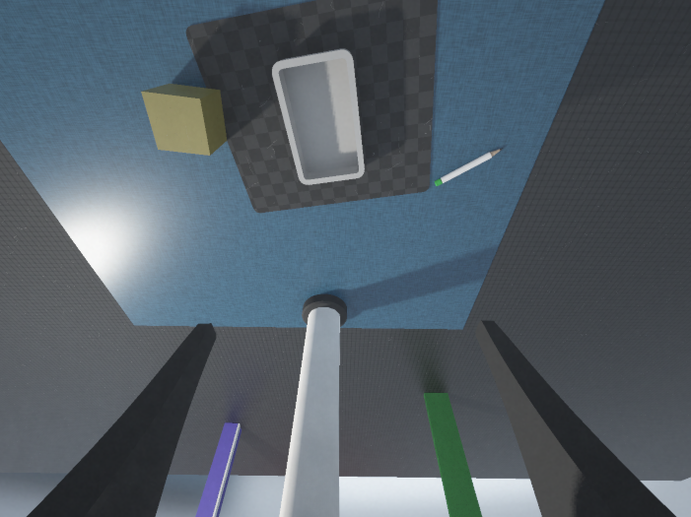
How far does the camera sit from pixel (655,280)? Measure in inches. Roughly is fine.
60

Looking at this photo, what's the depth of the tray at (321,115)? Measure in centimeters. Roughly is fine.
34

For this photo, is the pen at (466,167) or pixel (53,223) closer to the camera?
pen at (466,167)

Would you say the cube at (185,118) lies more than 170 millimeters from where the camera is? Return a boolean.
true

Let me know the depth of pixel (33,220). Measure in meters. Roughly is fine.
1.29

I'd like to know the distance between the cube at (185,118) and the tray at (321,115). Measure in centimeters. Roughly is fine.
15

